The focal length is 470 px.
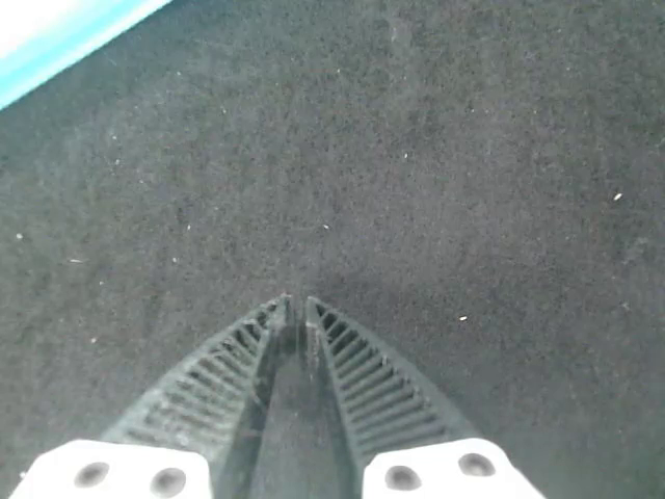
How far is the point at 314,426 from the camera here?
0.139m

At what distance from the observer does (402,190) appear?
0.153 meters

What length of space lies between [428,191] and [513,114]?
37 mm

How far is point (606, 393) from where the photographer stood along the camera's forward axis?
14.6 centimetres

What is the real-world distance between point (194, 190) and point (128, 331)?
5.1cm

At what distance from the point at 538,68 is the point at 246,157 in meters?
0.100

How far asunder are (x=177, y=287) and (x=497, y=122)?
117 mm

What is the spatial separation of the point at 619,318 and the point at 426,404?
89 mm

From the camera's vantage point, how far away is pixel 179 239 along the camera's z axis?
15.5 centimetres

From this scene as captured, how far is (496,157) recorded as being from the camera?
6.02 inches

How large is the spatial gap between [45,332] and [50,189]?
0.047m

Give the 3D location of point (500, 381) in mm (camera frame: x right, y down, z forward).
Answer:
(54, 43, 147)

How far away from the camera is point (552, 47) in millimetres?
155

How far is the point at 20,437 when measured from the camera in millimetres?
152

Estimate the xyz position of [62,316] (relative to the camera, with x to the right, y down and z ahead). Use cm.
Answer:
(-8.6, 2.4, 15.5)

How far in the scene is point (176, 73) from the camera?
0.521ft

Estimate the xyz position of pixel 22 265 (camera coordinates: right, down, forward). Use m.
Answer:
(-0.101, 0.007, 0.157)

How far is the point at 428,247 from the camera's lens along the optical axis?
151 millimetres
